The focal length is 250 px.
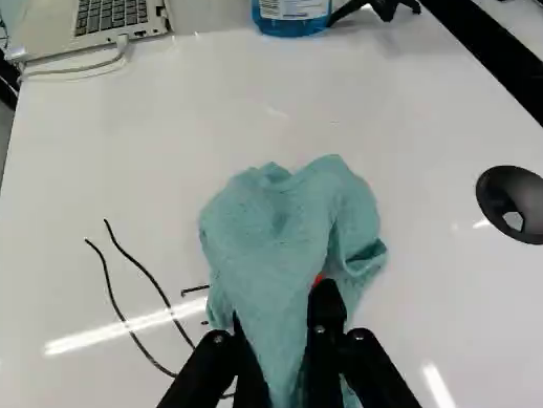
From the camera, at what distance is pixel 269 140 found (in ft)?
0.94

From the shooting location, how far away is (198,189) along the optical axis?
0.26m

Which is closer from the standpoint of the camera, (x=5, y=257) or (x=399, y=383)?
(x=399, y=383)

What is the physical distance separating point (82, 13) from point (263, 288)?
1.667 ft

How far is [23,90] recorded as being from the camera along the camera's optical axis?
0.34 m

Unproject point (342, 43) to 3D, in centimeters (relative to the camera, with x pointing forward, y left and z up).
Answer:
(36.9, -10.0, 22.4)

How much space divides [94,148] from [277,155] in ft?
0.65

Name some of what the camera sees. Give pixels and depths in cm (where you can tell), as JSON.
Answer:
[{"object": "laptop", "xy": [117, 1], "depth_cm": 41.4}, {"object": "blue-green towel", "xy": [297, 231]}, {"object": "blue bottle", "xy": [292, 5], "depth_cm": 34.4}]

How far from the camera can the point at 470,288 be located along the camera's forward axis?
19.4 cm

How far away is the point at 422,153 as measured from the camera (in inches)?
10.53

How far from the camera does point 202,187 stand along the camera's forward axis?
25.9 centimetres

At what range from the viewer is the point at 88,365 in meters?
0.18

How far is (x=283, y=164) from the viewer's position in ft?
0.89

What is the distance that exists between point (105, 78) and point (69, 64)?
6.0 centimetres

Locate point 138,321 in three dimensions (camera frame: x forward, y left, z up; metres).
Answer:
(0.198, 0.106, -0.094)

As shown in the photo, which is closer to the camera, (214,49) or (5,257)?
(5,257)

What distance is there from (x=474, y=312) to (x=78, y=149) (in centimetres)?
41.6

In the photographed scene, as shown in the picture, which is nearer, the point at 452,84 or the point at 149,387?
the point at 149,387
